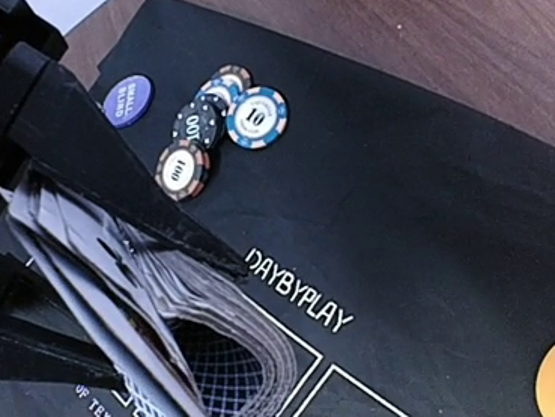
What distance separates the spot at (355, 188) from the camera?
From the lens, the spot at (355, 188) is about 26.8 centimeters away.
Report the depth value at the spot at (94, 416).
The spot at (94, 416) appears at a camera distance of 27.8 centimeters.
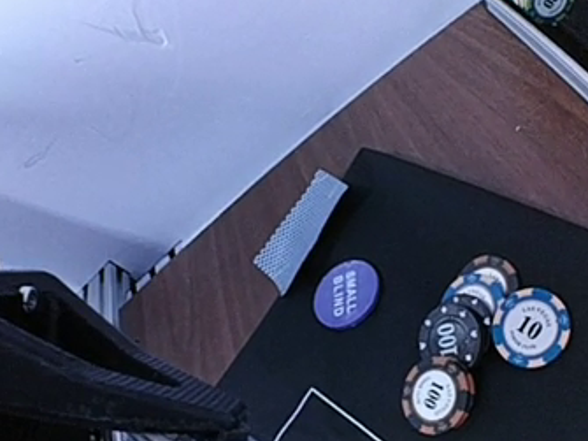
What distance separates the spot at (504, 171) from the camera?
From the lens, the spot at (504, 171) is about 34.9 centimeters away.
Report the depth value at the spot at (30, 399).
The spot at (30, 399) appears at a camera distance of 10.7 centimeters.
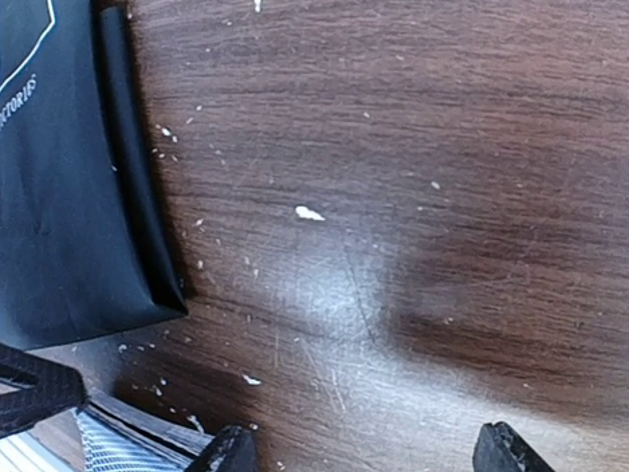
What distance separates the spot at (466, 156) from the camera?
From the lens, the spot at (466, 156) is about 11.1 centimeters away.
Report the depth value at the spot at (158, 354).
The spot at (158, 354) appears at a camera distance of 17.3 centimeters.
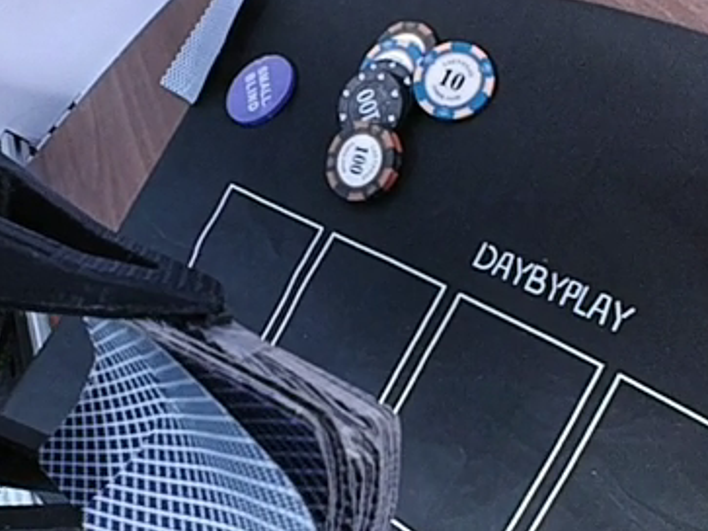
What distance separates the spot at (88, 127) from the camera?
From the lens, the spot at (88, 127) is about 48.7 centimeters away.
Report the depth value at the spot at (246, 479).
The spot at (246, 479) appears at a camera distance of 11.8 centimeters.
